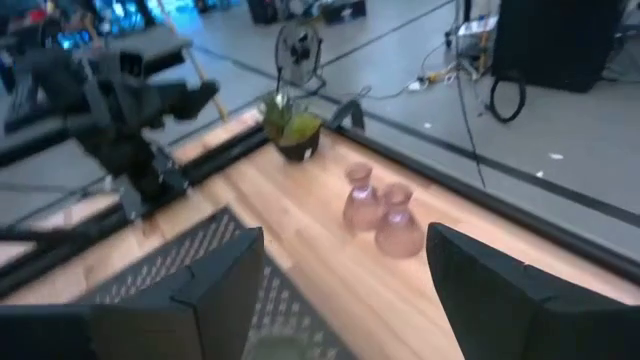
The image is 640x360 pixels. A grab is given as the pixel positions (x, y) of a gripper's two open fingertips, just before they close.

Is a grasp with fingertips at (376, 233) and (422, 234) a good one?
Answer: No

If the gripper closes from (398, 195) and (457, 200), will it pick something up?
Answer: No

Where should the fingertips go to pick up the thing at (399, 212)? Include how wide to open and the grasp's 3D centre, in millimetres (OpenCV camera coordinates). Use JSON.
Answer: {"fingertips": [[376, 214], [421, 212]], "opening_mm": 57, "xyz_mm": [106, 42, 422]}

